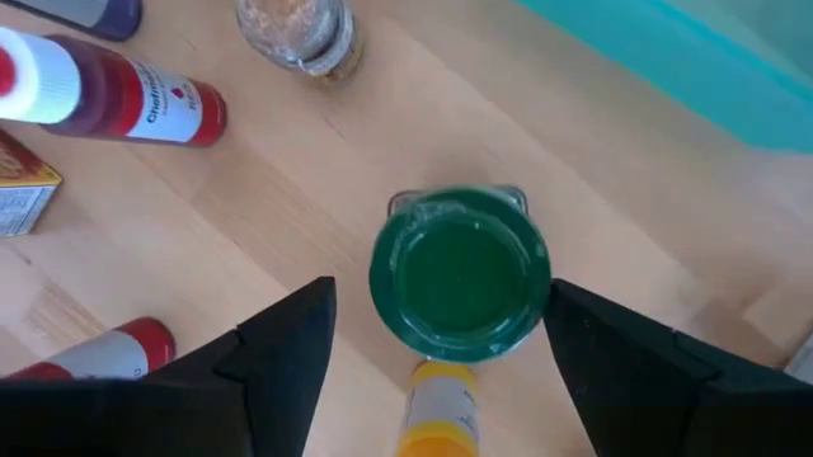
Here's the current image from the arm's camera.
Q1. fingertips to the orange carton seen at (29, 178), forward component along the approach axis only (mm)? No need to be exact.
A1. Something like 114mm.

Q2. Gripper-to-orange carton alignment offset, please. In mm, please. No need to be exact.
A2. The offset is 208mm to the left and 3mm up.

